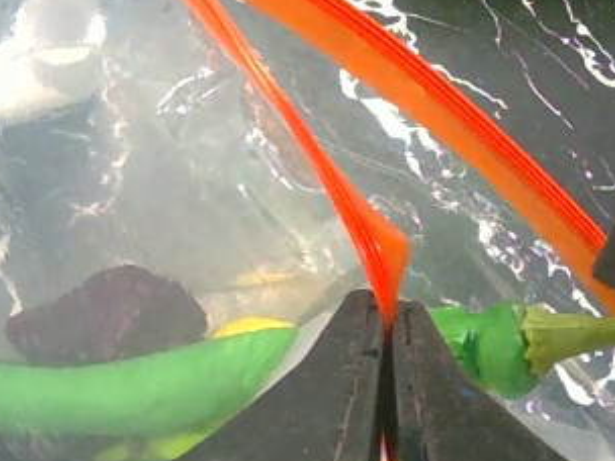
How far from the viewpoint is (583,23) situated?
1.606ft

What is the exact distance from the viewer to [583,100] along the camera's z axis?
1.540ft

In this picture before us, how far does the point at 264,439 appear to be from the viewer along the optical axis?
86 millimetres

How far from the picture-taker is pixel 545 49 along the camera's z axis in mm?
476

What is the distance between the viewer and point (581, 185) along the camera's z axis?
1.469 ft

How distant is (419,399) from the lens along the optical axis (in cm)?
9.7

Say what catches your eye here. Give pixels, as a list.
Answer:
- zipper (227, 41)
